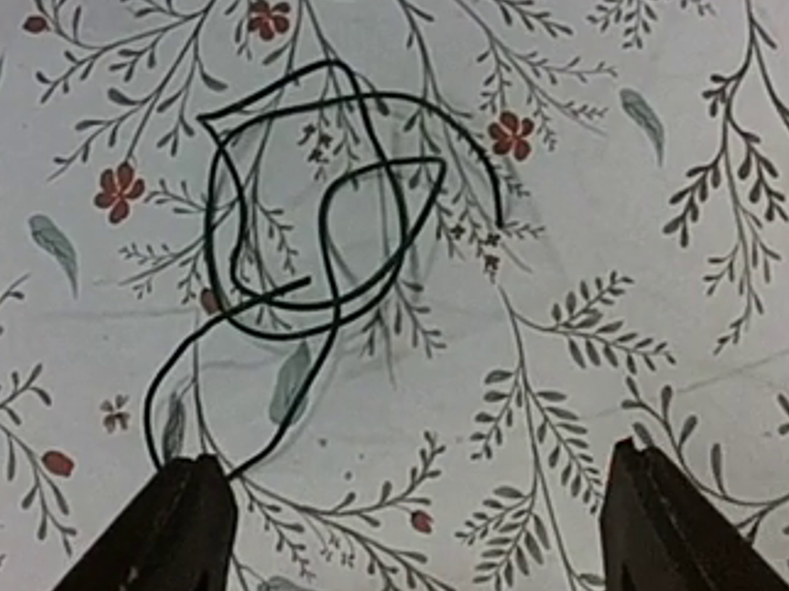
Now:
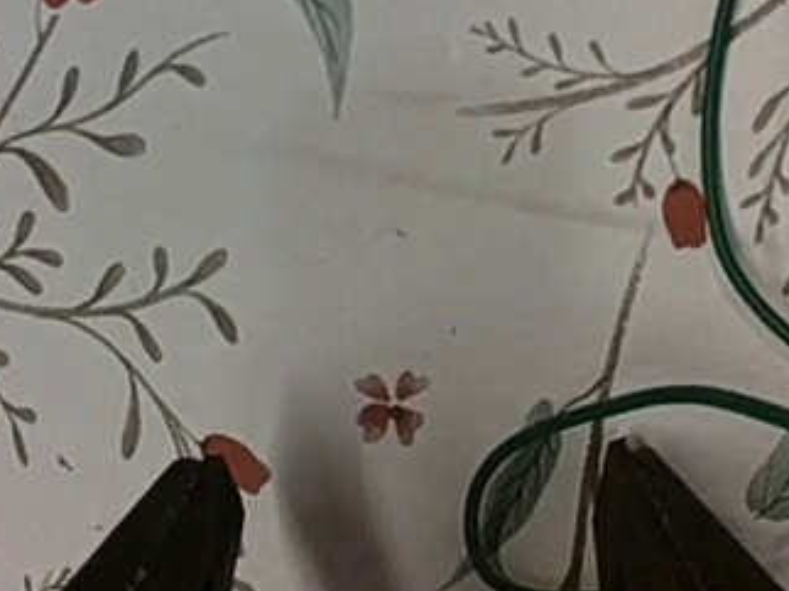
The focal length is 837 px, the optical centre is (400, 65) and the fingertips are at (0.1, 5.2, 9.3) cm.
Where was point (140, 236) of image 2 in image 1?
[6, 369]
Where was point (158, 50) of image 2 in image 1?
[3, 287]
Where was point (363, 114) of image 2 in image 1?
[86, 293]
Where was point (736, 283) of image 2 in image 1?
[234, 323]
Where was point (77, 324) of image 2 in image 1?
out of view
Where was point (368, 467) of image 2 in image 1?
[112, 445]
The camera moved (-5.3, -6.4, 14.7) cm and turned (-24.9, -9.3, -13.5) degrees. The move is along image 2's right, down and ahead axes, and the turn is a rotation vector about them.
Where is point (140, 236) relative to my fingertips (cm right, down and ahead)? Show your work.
In image 1: (6, 369)
Lens distortion: too large to triangulate
Depth ~ 11.3 cm
Right of the camera ~ -3.7 cm
Down from the camera ~ 2.4 cm
From the fingertips = (right, down, depth) - fingertips = (-3.7, 2.4, 11.3) - (0.1, 5.2, 9.3) = (-3.8, -2.8, 2.0) cm
Between the fingers? no
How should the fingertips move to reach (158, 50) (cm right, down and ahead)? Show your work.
In image 1: (3, 287)
Lens distortion: too large to triangulate
Depth ~ 11.4 cm
Right of the camera = (x - centre x) * depth / focal length = (158 - 400) * 11.4 / 837 = -3.3 cm
Down from the camera = (y - centre y) * depth / focal length = (50 - 65) * 11.4 / 837 = -0.2 cm
From the fingertips = (right, down, depth) - fingertips = (-3.3, -0.2, 11.4) - (0.1, 5.2, 9.3) = (-3.4, -5.4, 2.1) cm
Between the fingers? no
